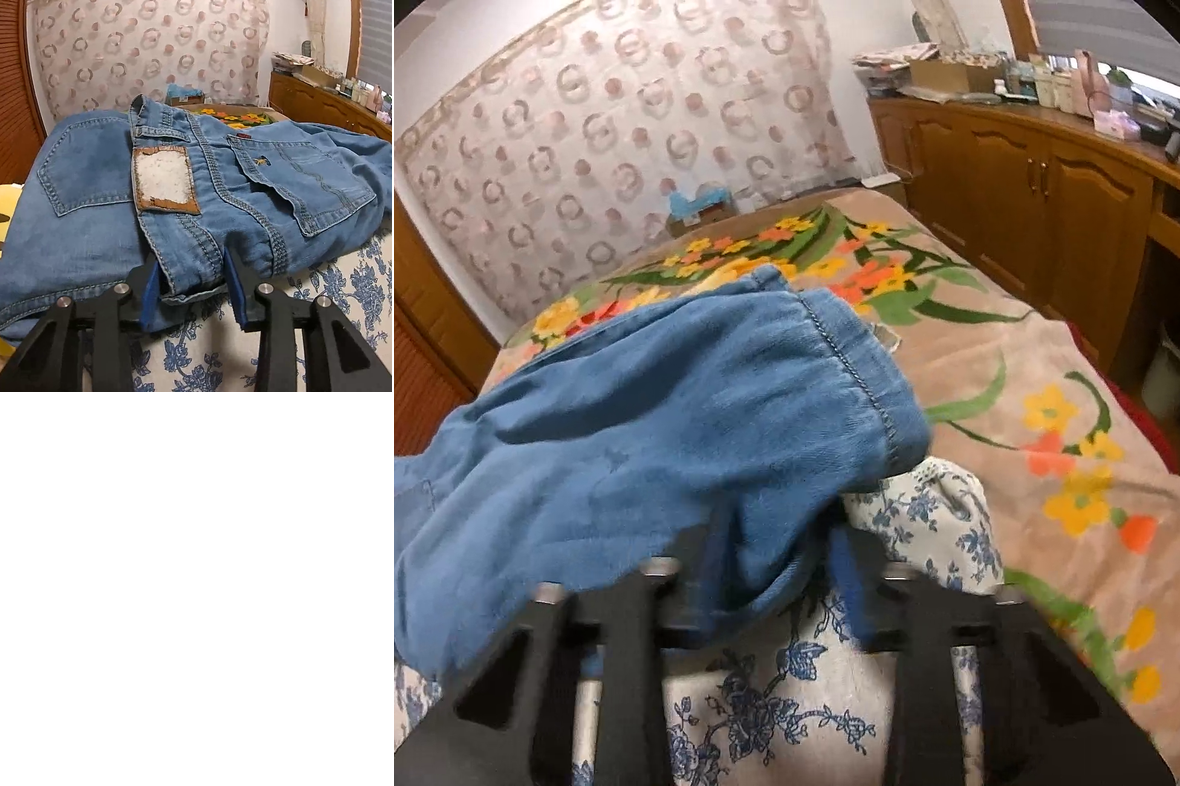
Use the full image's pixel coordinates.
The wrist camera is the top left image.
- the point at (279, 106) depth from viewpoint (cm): 183.6
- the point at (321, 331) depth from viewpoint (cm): 4.8
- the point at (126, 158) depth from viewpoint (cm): 17.9
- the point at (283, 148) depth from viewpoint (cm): 22.9
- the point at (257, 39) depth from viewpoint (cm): 142.6
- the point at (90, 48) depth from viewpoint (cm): 117.6
